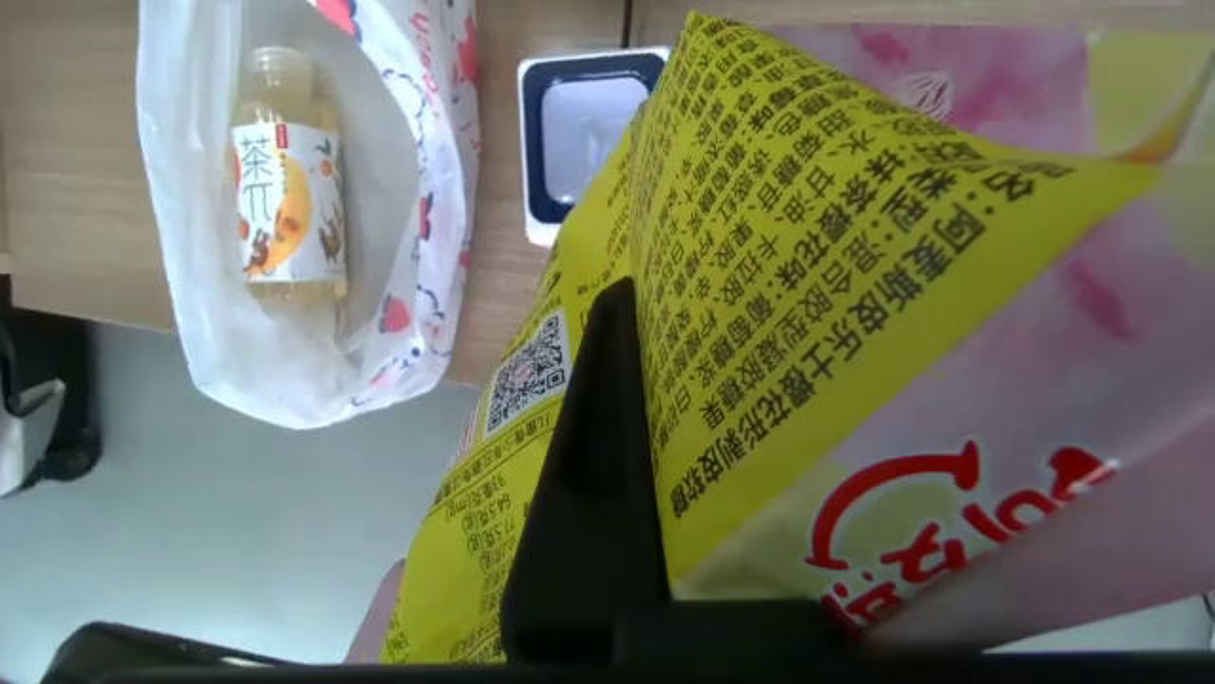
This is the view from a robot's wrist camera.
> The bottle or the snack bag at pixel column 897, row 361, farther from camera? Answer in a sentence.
Between the bottle and the snack bag at pixel column 897, row 361, the more distant from the lens is the bottle.
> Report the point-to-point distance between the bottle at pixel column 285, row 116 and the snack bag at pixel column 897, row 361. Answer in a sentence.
In the real scene, the bottle at pixel column 285, row 116 and the snack bag at pixel column 897, row 361 are separated by 47.4 centimetres, point to point.
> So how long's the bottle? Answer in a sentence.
End to end, the bottle spans about 17.8 centimetres.
